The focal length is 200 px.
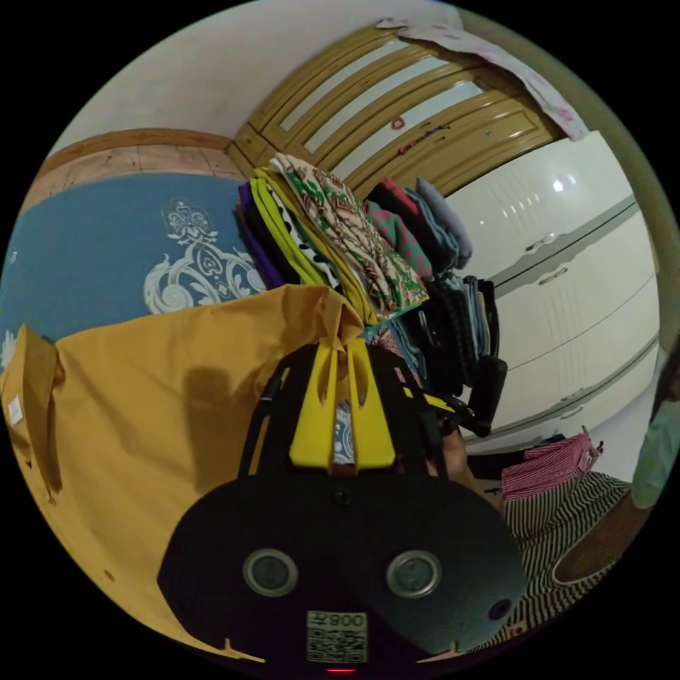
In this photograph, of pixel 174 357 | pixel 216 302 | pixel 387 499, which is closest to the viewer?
pixel 387 499

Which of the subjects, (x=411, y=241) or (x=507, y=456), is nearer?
(x=411, y=241)

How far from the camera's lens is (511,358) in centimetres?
113.3

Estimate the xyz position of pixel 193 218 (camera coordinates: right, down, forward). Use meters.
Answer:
(-0.321, -0.275, 0.301)

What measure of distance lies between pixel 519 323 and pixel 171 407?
1.635m

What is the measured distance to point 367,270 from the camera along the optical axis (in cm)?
30.4

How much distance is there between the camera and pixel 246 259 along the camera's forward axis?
0.383 m

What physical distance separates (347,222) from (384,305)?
0.552ft

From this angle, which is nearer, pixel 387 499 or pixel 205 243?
pixel 387 499

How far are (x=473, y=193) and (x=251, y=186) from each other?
1.221m

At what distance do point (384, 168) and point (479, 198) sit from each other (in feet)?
2.133

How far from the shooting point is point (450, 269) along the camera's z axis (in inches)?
33.44

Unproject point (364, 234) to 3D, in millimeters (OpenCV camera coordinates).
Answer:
(39, -208, 333)

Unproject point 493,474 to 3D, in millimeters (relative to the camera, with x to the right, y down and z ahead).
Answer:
(1321, 1116, 1233)

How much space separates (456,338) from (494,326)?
234 mm

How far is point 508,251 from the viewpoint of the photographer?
869 mm

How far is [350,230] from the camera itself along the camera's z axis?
1.049 ft

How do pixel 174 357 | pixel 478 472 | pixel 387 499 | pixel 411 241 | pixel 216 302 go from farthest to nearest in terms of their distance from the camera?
pixel 478 472, pixel 411 241, pixel 216 302, pixel 174 357, pixel 387 499

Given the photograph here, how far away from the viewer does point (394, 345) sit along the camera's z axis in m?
0.679

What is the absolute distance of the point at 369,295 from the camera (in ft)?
1.039

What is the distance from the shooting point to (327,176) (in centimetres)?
33.7

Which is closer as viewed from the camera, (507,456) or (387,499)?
(387,499)

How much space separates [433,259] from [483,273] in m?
0.519
